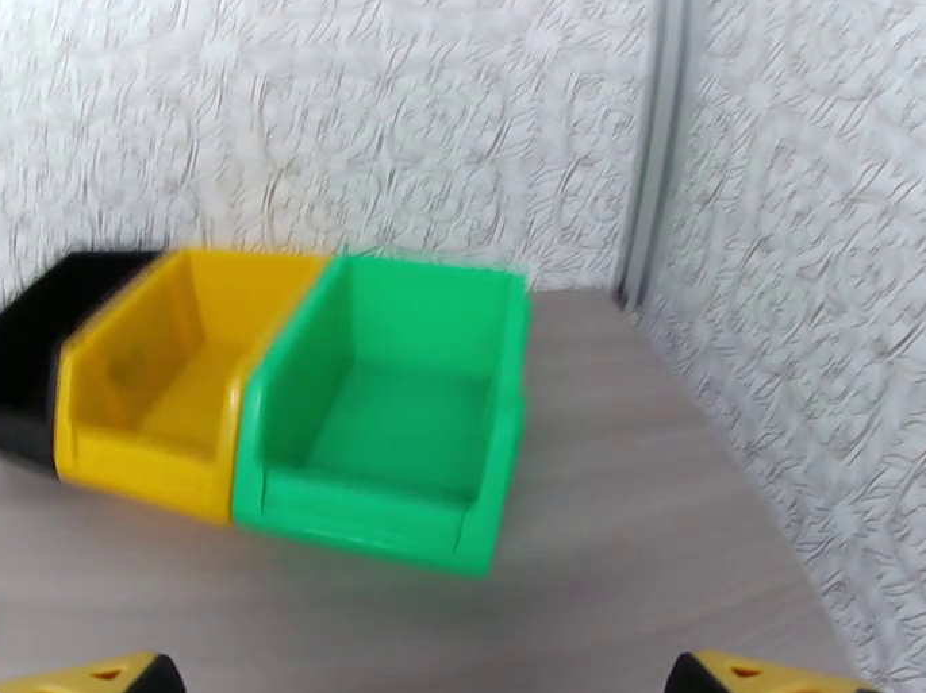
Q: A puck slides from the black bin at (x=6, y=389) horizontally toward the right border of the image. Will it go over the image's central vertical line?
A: yes
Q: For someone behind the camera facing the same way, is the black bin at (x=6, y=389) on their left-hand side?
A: yes
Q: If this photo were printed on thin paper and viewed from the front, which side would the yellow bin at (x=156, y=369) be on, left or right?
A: left
